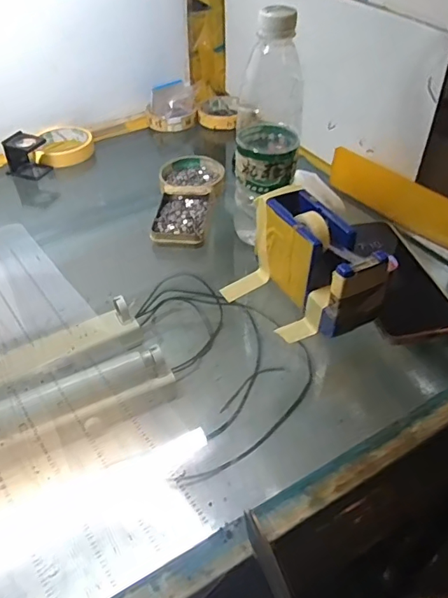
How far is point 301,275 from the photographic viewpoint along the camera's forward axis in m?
0.444

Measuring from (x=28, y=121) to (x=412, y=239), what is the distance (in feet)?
2.100

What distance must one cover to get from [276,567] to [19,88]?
0.792 meters

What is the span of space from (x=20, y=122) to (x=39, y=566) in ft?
2.352

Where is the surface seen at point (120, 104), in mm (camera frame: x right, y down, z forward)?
(-181, -340, 839)

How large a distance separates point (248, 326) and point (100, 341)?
27.6 cm

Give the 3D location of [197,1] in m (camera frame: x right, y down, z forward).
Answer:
(-0.043, -0.480, 0.775)

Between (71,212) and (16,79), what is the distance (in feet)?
0.842

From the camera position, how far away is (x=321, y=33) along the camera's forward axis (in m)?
0.596

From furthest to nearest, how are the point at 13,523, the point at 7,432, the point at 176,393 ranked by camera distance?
the point at 176,393 → the point at 7,432 → the point at 13,523

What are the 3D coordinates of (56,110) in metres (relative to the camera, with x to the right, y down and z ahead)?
(-0.287, -0.323, 0.816)

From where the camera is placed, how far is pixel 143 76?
82.1 cm

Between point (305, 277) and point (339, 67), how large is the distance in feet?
1.025

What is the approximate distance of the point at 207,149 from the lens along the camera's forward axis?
805 millimetres

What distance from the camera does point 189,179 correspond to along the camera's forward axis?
64.0cm

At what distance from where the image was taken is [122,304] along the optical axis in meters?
0.635

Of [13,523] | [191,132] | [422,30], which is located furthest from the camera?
[191,132]

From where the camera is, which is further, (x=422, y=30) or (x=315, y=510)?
(x=422, y=30)

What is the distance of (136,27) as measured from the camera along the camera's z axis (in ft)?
2.554

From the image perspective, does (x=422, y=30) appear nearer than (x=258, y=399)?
Yes

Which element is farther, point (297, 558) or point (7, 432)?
point (297, 558)

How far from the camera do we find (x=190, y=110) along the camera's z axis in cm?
81.2

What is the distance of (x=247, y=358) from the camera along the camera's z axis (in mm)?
641
